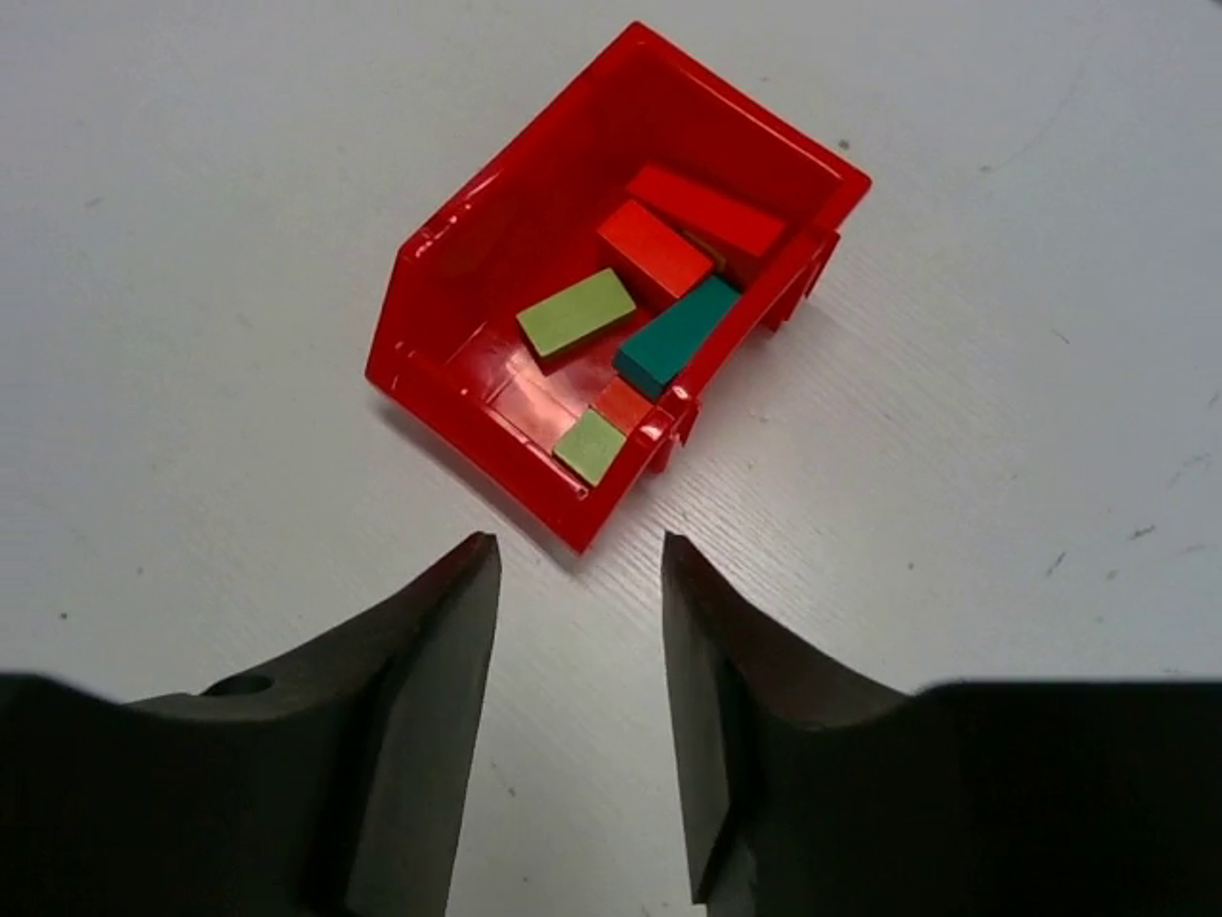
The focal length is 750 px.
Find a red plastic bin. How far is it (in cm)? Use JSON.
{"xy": [510, 239], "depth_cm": 31.7}
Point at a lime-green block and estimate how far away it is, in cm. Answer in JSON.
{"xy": [558, 323], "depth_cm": 33.5}
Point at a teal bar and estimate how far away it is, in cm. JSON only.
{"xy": [655, 354], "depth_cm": 30.7}
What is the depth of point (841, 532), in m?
0.33
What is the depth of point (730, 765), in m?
0.07
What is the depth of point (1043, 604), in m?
0.32
